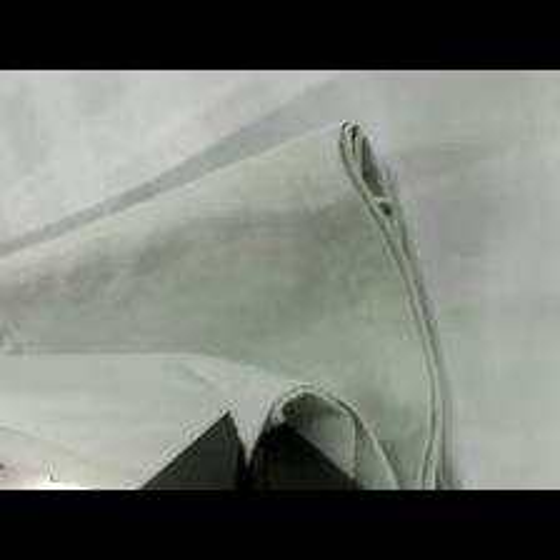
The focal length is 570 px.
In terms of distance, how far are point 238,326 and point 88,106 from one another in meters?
0.140

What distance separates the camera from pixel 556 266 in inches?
6.26

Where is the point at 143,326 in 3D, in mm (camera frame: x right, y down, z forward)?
(-48, 7, 277)

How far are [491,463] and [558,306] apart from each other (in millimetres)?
61

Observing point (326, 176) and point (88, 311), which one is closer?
point (326, 176)

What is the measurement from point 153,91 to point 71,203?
99mm

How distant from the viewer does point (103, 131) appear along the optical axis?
285 mm

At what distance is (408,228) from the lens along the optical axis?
189 millimetres

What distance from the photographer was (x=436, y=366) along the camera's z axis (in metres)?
0.195

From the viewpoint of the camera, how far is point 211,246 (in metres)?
0.237

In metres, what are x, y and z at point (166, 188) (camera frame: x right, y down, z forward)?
(-0.035, -0.057, 0.264)

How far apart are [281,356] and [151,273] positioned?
2.86 inches

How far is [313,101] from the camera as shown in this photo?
0.654 feet

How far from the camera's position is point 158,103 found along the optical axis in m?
0.253

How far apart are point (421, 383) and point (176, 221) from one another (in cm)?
11.9

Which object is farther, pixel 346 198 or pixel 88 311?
pixel 88 311

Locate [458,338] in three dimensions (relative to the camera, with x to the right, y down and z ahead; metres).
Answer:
(0.071, 0.009, 0.188)

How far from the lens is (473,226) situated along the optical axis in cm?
17.1

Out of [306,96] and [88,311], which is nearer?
[306,96]

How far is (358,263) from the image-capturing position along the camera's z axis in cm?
20.4
